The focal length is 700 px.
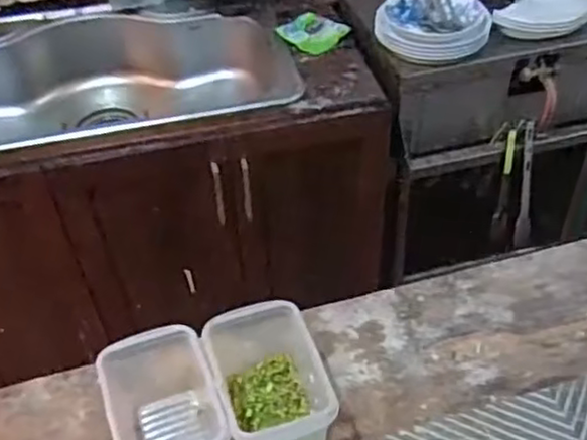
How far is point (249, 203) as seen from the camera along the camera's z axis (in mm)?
1434

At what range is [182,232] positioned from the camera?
147.0cm

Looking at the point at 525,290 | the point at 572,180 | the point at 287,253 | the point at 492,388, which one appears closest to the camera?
the point at 492,388

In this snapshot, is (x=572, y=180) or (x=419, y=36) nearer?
(x=419, y=36)

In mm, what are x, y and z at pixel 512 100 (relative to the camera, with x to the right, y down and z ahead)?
(453, -244, 1455)

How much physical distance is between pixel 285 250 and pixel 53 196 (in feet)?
1.620

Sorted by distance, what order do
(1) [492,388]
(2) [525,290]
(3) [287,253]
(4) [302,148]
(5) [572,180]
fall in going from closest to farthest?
(1) [492,388] → (2) [525,290] → (4) [302,148] → (3) [287,253] → (5) [572,180]

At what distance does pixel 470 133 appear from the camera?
4.878ft

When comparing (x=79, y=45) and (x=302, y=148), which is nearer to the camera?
(x=302, y=148)

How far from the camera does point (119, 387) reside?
0.795 metres

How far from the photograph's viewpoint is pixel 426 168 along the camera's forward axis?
4.763 ft

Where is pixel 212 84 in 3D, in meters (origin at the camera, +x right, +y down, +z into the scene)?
(-0.202, -0.338, 1.789)

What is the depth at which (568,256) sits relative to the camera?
900 mm

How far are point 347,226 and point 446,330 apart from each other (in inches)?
28.73

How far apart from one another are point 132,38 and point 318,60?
18.49 inches

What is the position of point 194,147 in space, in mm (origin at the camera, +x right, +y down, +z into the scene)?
(-186, -134, 1333)

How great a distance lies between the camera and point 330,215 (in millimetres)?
1527

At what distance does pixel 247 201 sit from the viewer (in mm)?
1430

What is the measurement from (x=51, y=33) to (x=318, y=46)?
0.611m

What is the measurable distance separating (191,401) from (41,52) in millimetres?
1139

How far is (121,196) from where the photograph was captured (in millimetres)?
1405

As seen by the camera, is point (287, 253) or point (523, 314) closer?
point (523, 314)

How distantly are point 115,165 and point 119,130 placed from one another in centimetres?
6.8
